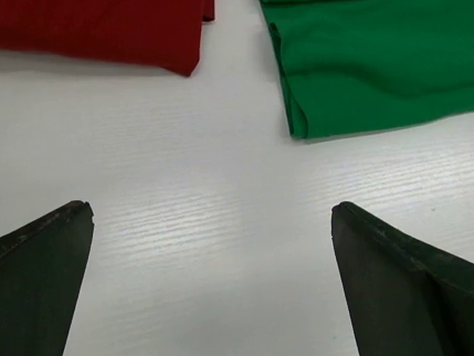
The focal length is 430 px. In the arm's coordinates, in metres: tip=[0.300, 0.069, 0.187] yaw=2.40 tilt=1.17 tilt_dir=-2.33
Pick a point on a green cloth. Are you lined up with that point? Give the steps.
Green cloth: pixel (422, 14)
Going straight down, the gripper lands at: (212, 250)
Offset right in the picture: about 0.180 m
Offset up in the picture: about 0.195 m
Picture right, in the arm's axes = (cos(yaw), sin(yaw)) = (cos(2.40), sin(2.40)) = (-0.737, 0.675)
Picture up, in the arm's axes = (-sin(yaw), cos(yaw)) = (-0.675, -0.737)
Move = offset right * picture right + offset up * picture up = 0.180 * (-0.737, 0.675) + 0.195 * (-0.675, -0.737) = (-0.264, -0.022) m
New position = tip + move = (0.300, 0.069) + (-0.264, -0.022) = (0.036, 0.047) m
Distance to move = sqrt((-0.264)^2 + (-0.022)^2) = 0.265 m
Lined up (within 0.02 m)? 0.265 >= 0.02, so no
